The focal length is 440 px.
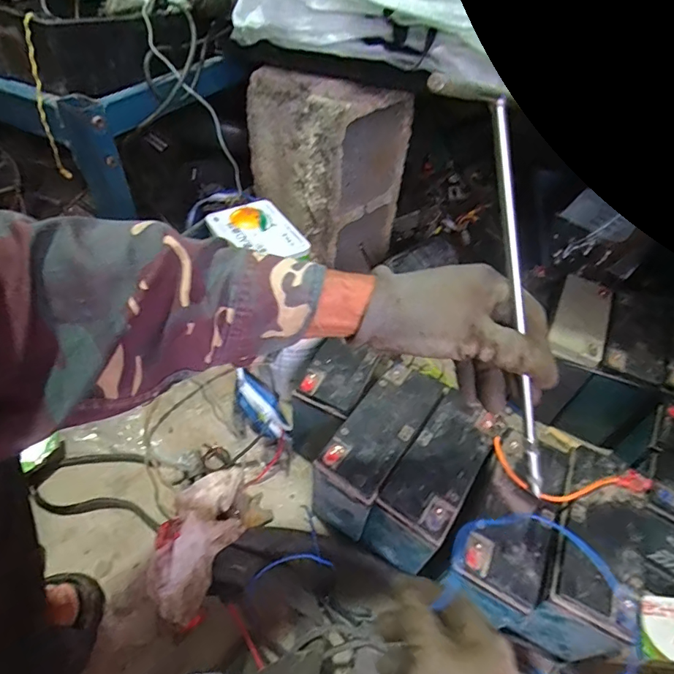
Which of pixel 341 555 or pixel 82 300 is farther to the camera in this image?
pixel 341 555

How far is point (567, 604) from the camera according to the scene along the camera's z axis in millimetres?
418

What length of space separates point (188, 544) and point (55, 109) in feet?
1.729

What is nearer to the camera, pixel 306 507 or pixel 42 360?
pixel 42 360

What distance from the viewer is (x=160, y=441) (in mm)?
660

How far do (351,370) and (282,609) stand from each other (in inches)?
11.22

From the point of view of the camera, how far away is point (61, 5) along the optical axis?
23.09 inches

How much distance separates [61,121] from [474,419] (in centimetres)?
60.6

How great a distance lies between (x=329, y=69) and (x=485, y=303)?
456mm

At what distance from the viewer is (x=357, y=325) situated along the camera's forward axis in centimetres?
31.6

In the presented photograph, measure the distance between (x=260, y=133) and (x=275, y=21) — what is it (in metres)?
0.180

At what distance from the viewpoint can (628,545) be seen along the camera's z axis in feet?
1.480

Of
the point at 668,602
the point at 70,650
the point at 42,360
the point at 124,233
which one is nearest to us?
the point at 42,360

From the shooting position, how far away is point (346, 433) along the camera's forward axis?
0.508 metres

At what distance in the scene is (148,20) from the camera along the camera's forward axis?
0.522 m

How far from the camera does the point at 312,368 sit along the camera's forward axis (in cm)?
56.5

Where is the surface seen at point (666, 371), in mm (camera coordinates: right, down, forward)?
(439, 46, 604)

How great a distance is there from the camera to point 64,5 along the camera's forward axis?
0.591m

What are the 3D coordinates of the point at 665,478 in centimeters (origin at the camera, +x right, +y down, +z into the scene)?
(36.6, 15.7, 50.7)

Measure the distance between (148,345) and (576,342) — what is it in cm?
56.6

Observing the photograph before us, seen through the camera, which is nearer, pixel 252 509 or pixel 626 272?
pixel 252 509

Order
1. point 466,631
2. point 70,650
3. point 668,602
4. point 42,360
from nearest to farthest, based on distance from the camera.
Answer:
1. point 42,360
2. point 466,631
3. point 70,650
4. point 668,602

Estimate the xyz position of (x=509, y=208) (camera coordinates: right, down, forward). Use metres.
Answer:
(0.113, -0.084, 0.292)
